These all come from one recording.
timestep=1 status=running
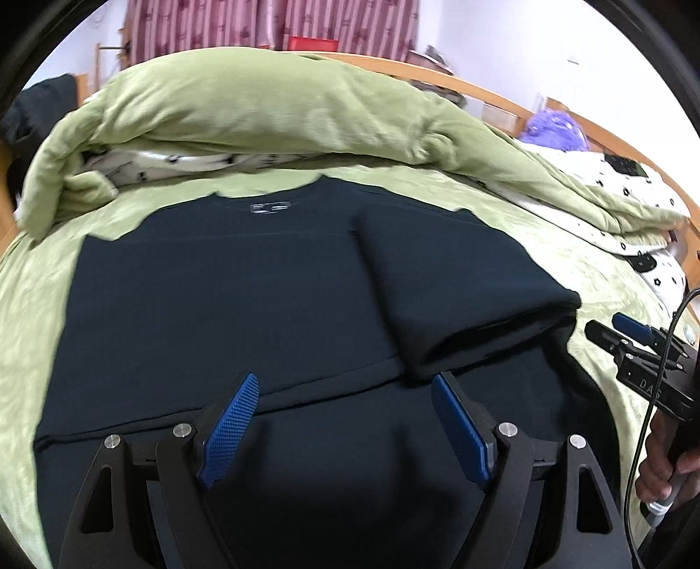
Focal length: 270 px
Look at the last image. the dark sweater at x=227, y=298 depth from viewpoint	21.5 centimetres
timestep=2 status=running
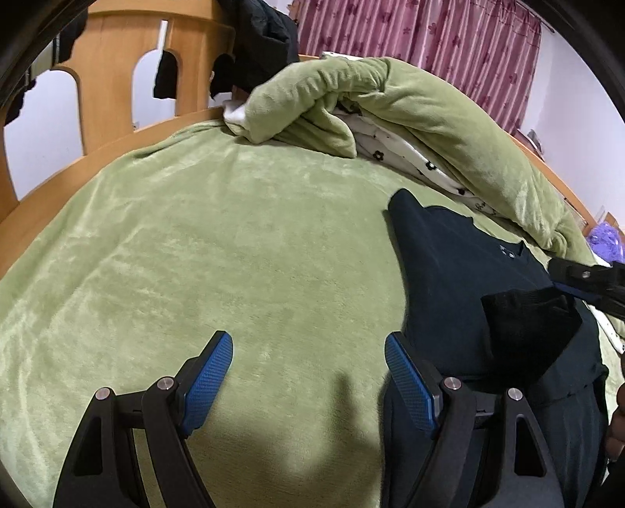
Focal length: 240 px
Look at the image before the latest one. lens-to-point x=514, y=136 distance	90.1 centimetres
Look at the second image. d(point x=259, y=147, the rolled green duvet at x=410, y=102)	32.4 centimetres
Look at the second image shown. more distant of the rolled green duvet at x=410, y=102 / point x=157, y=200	the rolled green duvet at x=410, y=102
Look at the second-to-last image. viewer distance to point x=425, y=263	22.3 centimetres
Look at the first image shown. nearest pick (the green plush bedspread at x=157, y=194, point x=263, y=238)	point x=263, y=238
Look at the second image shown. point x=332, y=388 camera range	14.6 centimetres
